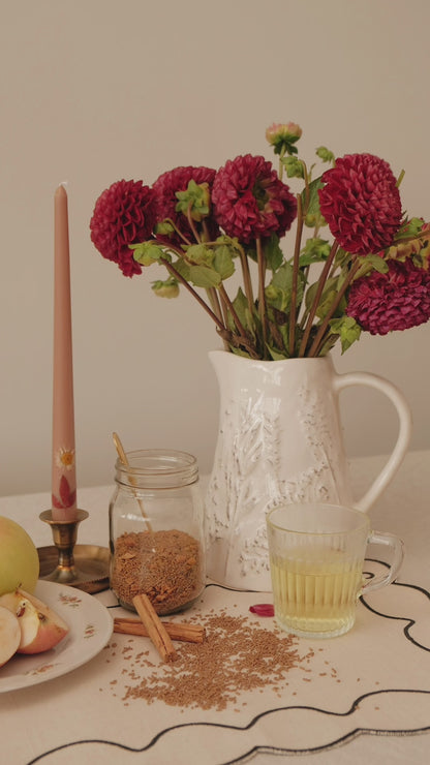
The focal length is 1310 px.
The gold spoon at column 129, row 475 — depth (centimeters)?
93.5
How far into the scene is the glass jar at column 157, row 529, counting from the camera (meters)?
0.947
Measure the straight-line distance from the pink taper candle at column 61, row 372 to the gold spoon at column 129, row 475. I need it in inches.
3.6
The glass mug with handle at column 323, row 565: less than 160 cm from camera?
Yes
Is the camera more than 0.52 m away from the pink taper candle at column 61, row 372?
Yes
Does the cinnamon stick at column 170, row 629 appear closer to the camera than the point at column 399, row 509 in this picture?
Yes
